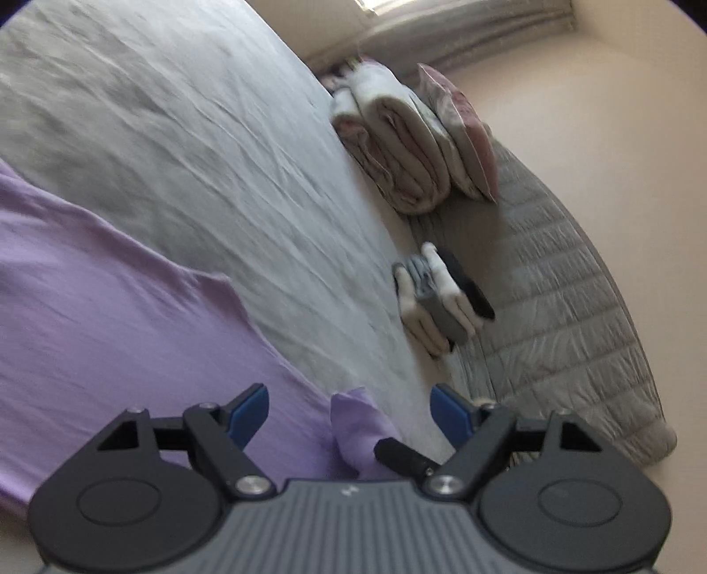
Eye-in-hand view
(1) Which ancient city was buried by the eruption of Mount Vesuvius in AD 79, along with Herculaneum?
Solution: Pompeii was buried by that eruption.
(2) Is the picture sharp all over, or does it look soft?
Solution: It looks rather soft, with little fine detail in the cloth.
(3) Could you check which is nearer to the camera, the spot at pixel (472, 136) or the grey bed sheet at pixel (176, 132)?
Solution: grey bed sheet
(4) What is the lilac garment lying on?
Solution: It is lying on a grey sheet.
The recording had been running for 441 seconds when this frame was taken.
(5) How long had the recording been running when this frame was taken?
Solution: It had been running for 441 seconds.
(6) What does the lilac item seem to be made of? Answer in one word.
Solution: Fabric
